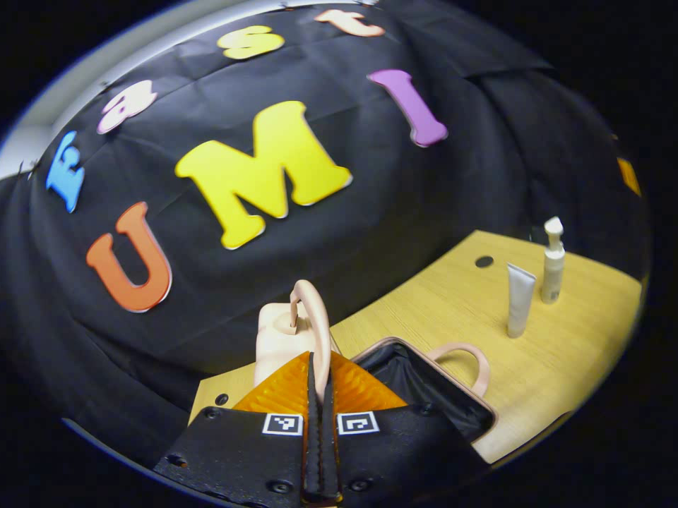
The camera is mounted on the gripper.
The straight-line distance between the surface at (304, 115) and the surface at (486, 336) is 61.9 cm.
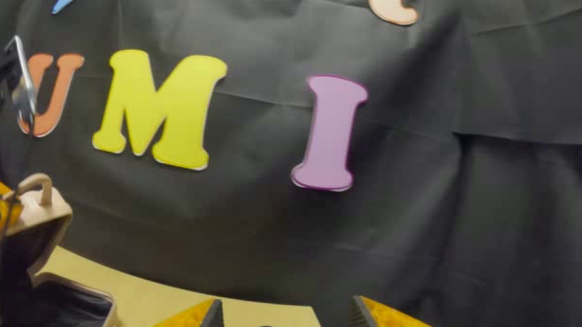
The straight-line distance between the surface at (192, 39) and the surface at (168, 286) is 82.2 cm.
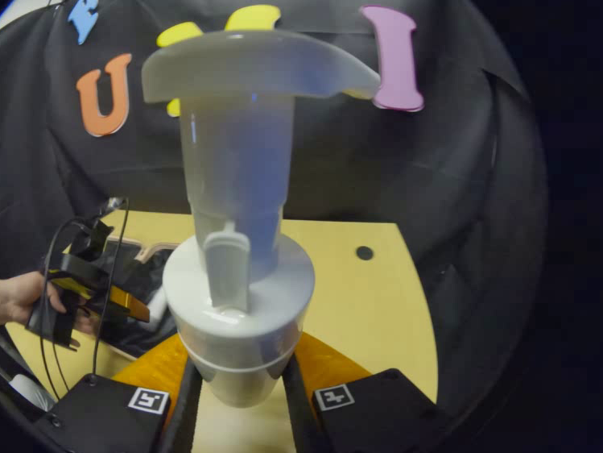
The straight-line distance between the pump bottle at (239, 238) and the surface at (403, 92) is 77.0 cm.
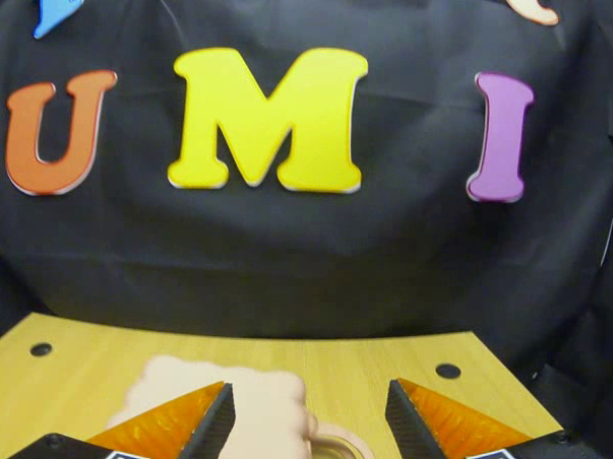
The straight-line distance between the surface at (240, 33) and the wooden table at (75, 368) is 75.0 cm.
